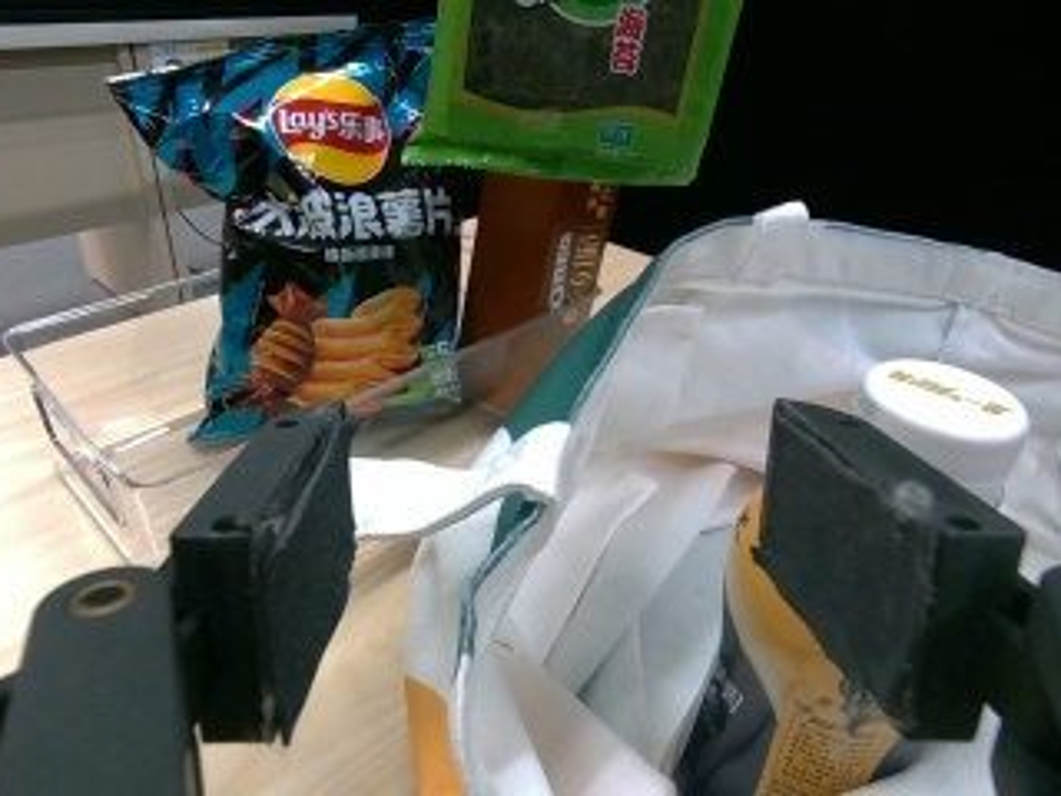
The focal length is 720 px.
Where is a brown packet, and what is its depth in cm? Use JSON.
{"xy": [528, 250], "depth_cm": 35.8}
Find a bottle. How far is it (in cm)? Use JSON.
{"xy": [943, 412], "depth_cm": 13.3}
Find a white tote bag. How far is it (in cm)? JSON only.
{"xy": [959, 333], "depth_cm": 31.7}
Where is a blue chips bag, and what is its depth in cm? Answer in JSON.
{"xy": [329, 233], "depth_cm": 32.5}
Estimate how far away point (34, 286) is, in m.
1.969
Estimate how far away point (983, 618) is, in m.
0.069
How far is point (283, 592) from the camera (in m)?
0.073
